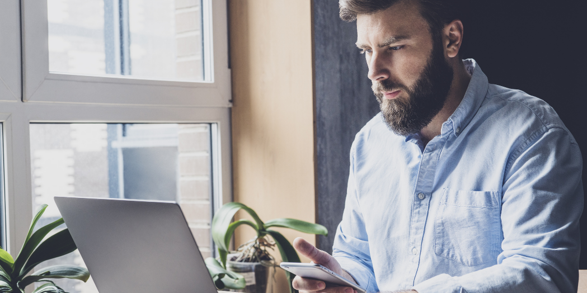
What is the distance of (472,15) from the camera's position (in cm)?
192

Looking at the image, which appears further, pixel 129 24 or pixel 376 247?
pixel 129 24

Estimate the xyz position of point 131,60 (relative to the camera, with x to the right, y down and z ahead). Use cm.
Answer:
(-62, -33, 208)

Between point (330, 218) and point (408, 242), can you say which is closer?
point (408, 242)

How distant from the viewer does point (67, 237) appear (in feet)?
4.95

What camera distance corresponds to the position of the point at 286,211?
7.42 feet

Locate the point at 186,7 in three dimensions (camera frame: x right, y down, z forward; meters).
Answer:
(-0.45, -0.58, 2.28)

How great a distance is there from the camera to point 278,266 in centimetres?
215

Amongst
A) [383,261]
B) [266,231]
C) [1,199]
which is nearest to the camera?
[383,261]

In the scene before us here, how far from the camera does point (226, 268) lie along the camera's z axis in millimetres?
2087

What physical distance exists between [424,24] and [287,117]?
980mm

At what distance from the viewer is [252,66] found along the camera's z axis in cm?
234

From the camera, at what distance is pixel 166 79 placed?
7.09 ft

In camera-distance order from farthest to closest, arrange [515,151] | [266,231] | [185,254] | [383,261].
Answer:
[266,231], [383,261], [515,151], [185,254]

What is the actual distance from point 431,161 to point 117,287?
0.77 metres

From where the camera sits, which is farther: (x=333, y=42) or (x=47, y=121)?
(x=333, y=42)

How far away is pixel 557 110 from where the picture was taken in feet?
5.83

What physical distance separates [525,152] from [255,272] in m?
1.18

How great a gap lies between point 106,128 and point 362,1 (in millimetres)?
1126

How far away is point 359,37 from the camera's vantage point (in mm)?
1409

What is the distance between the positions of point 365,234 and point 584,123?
0.80 meters

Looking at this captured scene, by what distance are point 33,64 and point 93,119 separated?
11.3 inches

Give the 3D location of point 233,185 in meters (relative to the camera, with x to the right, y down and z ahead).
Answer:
(-0.27, 0.17, 2.42)
